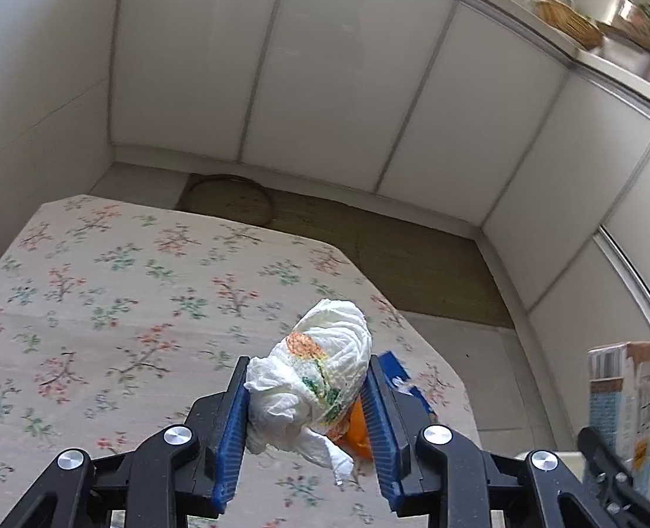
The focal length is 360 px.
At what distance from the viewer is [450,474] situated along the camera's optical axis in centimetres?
5.9

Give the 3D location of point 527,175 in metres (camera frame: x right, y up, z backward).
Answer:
(0.610, 0.271, -0.952)

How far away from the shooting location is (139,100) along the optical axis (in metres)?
0.806

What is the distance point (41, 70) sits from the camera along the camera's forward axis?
17.71 inches

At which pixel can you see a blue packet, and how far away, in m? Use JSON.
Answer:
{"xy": [403, 376], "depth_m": 0.365}

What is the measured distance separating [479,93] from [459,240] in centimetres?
51.8

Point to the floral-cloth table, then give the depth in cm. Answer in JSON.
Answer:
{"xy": [75, 342], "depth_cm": 28.8}

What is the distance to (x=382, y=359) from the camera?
37.2 centimetres

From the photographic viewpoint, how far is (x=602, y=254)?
0.653m

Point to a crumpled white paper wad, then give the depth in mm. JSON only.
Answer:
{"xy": [312, 385], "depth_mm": 105}

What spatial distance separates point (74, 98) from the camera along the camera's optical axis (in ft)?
2.009

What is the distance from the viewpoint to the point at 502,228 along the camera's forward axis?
1.047m

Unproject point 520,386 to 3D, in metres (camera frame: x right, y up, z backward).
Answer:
(0.508, -0.307, -0.800)

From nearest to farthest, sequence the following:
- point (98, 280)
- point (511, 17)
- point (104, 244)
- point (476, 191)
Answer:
point (98, 280) < point (104, 244) < point (511, 17) < point (476, 191)

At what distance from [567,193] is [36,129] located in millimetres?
1225

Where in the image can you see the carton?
(622, 394)

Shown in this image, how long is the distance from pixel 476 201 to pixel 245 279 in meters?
0.915

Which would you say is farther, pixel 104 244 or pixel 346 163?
pixel 346 163

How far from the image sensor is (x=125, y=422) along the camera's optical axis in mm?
261

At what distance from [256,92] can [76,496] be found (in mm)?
928

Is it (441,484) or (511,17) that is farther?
(511,17)
